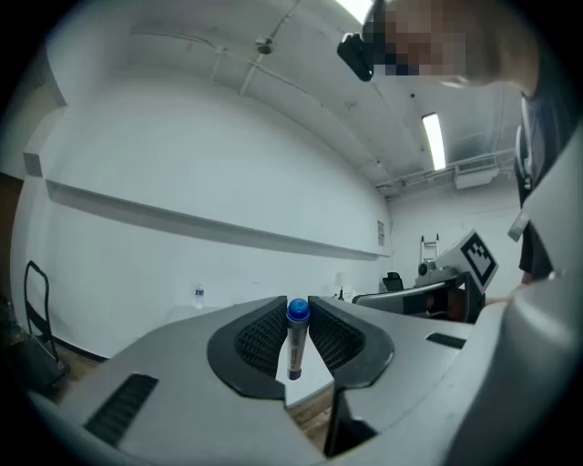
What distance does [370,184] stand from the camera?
8.430 ft

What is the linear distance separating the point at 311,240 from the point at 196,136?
1401mm

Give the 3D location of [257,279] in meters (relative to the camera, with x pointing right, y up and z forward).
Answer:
(-0.318, -0.434, 1.175)

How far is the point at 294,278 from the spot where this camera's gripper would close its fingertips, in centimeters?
136.7

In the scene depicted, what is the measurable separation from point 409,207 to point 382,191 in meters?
0.815

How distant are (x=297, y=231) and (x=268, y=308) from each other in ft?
4.011

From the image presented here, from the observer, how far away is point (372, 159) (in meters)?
1.982

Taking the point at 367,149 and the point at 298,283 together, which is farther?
the point at 367,149

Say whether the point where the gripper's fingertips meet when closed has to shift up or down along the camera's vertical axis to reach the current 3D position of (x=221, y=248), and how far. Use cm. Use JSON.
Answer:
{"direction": "down", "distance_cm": 8.6}

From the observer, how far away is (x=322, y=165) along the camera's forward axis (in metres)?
1.692

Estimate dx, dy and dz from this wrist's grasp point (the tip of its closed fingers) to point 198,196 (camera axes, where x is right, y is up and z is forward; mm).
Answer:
(-670, 302, 726)

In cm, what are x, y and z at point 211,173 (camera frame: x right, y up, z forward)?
(-61.1, 44.1, 90.5)

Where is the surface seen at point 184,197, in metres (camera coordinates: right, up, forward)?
(-0.738, 0.236, 0.781)

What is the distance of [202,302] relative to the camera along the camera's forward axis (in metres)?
0.874

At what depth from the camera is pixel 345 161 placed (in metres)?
2.090

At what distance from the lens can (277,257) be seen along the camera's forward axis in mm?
1315

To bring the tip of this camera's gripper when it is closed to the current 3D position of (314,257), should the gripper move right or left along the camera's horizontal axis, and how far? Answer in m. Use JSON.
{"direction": "right", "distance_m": 0.250}

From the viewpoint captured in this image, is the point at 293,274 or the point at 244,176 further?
the point at 293,274

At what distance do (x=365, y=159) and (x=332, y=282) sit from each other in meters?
2.049

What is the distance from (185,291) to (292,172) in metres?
1.443

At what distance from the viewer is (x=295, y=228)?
1.298 m

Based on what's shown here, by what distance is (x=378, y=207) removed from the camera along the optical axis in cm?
264.2

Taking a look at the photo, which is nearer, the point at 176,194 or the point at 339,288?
the point at 176,194

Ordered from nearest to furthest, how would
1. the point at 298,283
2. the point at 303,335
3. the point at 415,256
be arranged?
the point at 303,335 < the point at 298,283 < the point at 415,256

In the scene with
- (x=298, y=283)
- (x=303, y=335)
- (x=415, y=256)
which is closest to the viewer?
(x=303, y=335)

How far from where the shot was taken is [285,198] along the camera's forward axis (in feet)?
4.185

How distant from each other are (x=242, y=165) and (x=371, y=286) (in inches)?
111.03
